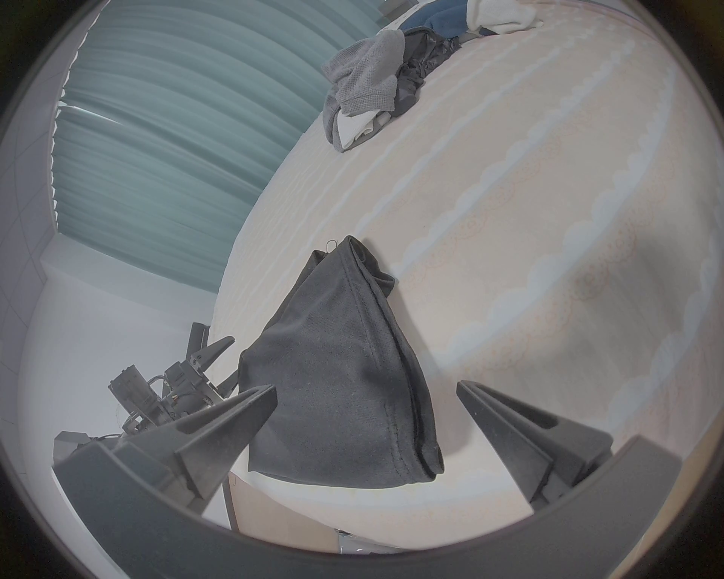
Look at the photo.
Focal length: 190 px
distance camera to pixel <488, 127> = 0.122 m
distance camera to pixel <203, 297> = 2.107 m
distance camera to pixel <436, 176> = 0.152 m
distance camera to pixel <280, 231> = 0.425 m
